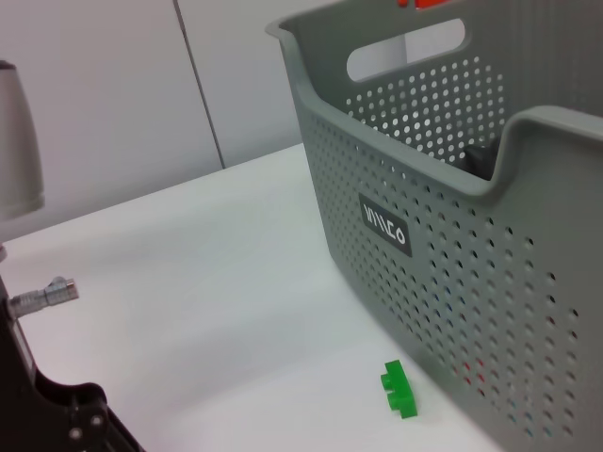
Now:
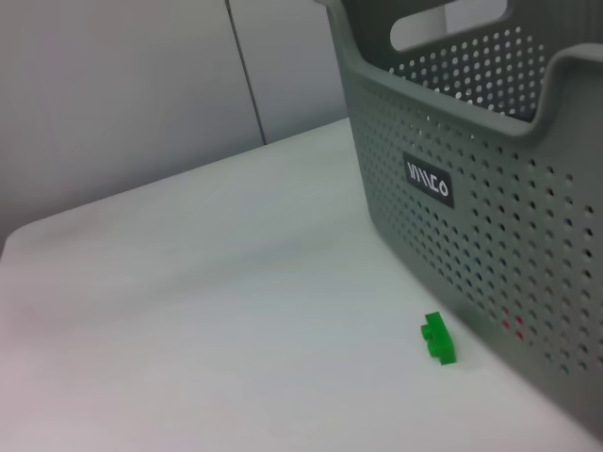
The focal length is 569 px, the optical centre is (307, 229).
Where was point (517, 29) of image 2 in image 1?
[476, 59]
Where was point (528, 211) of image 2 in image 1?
[486, 269]
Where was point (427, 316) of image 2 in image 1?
[387, 365]
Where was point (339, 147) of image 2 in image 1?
[299, 173]
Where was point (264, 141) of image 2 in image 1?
[222, 163]
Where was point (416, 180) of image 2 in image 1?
[373, 224]
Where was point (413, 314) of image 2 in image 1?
[372, 359]
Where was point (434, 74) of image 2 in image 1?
[392, 105]
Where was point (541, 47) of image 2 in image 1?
[499, 77]
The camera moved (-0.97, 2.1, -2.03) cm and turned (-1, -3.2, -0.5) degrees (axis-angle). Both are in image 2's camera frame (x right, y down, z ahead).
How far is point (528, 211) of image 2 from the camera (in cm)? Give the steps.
In image 1: (486, 269)
Lens distortion: small
With the camera's turn undone = (486, 269) rotated by (1, 3.2, 0.5) degrees = (521, 261)
Disparity in y = 261 - 211 = 50 px
Pixels from centre = 261 - 229 = 32 px
Depth = (focal length * move down - pixels from centre * move ahead) / disparity = (569 * 2.1 - 32 * (-2.03)) / 50 = (1194.9 - (-64.96)) / 50 = 1259.86 / 50 = 25.2 cm
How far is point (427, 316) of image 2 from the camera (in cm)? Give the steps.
In image 1: (387, 365)
Lens distortion: small
With the camera's turn undone = (387, 365) rotated by (1, 3.2, 0.5) degrees = (418, 357)
Disparity in y = 357 - 316 = 41 px
Pixels from centre = 357 - 229 = 128 px
Depth = (focal length * move down - pixels from centre * move ahead) / disparity = (569 * 2.1 - 128 * (-2.03)) / 41 = (1194.9 - (-259.84)) / 41 = 1454.74 / 41 = 35.5 cm
